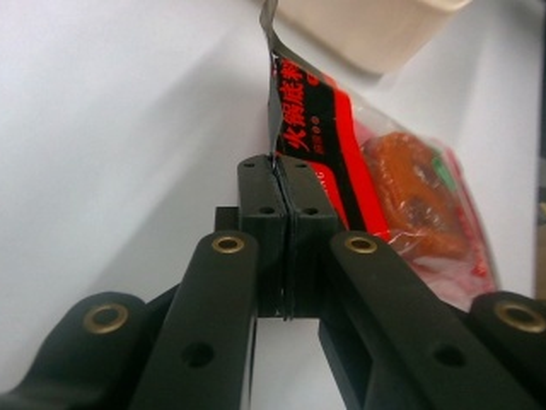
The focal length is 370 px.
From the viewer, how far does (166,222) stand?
0.427 ft

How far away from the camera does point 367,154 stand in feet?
0.47

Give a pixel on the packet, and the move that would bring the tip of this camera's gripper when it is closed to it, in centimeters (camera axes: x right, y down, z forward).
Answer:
[405, 195], offset (5.1, 0.1, 3.1)

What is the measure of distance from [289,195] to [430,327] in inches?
1.93

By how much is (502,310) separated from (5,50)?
0.18 m

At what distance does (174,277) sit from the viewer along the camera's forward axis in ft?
0.40

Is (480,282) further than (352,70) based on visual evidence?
No

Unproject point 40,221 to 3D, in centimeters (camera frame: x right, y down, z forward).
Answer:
(-7.5, 0.5, 11.3)

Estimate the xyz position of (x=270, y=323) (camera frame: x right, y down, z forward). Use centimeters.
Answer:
(-0.1, 4.1, 12.9)

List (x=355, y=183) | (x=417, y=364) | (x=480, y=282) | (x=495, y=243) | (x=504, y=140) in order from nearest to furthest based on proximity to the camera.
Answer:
(x=417, y=364), (x=355, y=183), (x=480, y=282), (x=495, y=243), (x=504, y=140)

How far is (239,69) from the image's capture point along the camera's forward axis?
0.18 meters

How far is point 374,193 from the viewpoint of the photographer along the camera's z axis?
13.0 centimetres

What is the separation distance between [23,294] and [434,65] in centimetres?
26.6

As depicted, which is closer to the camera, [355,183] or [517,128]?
[355,183]

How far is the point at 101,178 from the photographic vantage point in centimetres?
12.8

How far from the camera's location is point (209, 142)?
0.15 m

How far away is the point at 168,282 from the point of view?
0.12 metres

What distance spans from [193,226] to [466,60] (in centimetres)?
25.0
